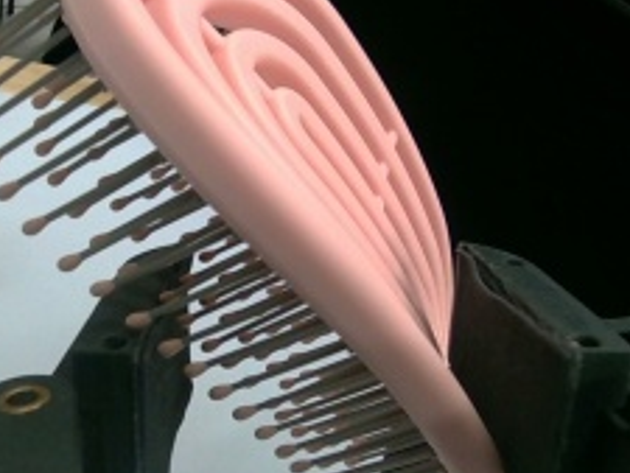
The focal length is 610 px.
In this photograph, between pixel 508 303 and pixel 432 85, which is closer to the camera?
pixel 508 303

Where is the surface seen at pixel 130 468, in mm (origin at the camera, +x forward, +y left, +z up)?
(78, 25, -31)

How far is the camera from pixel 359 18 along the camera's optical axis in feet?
4.150

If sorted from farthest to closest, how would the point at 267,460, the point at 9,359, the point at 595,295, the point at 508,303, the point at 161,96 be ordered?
the point at 595,295
the point at 267,460
the point at 9,359
the point at 508,303
the point at 161,96

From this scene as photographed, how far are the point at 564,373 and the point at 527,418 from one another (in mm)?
11

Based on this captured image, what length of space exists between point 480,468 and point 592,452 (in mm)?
19

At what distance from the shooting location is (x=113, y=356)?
0.074m

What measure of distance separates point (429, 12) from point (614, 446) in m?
1.182

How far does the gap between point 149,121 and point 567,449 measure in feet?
0.204

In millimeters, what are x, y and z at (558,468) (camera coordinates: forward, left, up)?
(75, -29, -28)

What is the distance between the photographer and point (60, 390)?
7.0 centimetres

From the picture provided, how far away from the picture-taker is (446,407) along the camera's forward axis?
8.8 cm

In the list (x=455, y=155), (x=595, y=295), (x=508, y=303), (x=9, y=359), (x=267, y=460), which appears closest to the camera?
(x=508, y=303)

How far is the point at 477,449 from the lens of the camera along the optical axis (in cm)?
8.9

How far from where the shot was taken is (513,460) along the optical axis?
9.6cm

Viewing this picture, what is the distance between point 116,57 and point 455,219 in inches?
44.39

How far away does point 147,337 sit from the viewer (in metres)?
0.078

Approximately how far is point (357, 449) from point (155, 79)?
0.070 m

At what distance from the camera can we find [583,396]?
73 millimetres

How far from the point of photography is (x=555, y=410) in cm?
7.5

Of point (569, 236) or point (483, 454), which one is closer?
point (483, 454)

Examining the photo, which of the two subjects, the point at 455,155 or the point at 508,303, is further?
the point at 455,155

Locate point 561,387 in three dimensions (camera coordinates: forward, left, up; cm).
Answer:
(7.3, -2.9, -1.8)
